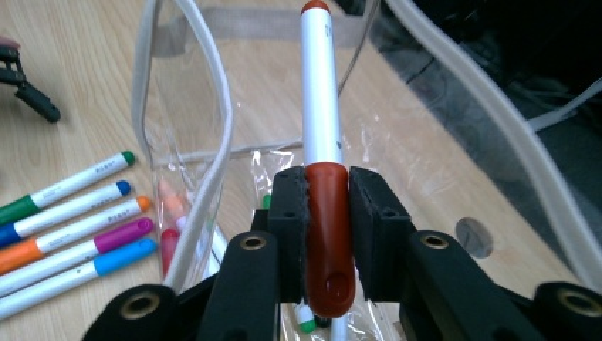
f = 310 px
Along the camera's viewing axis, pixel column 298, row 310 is 0.274 m out.
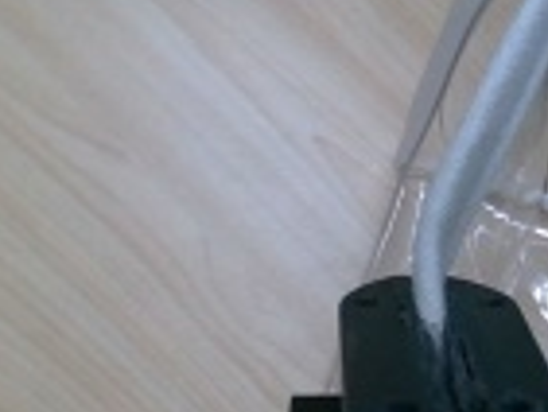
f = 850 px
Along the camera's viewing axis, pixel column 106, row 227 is 0.314 m out.
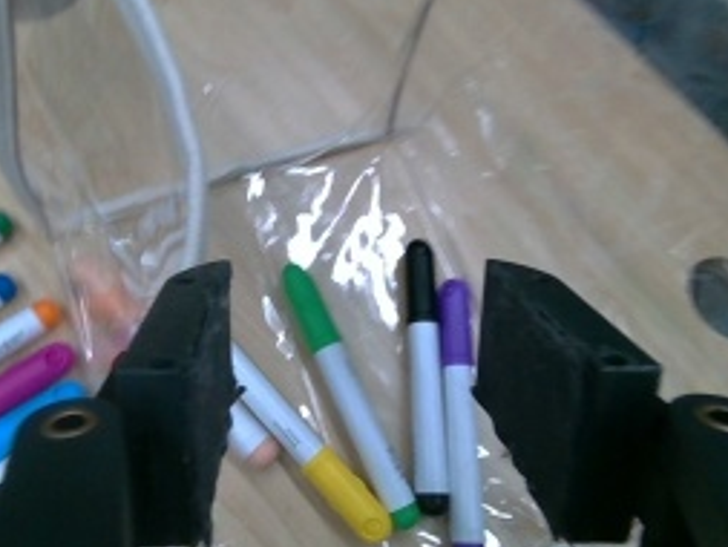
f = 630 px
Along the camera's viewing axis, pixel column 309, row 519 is 0.283 m out.
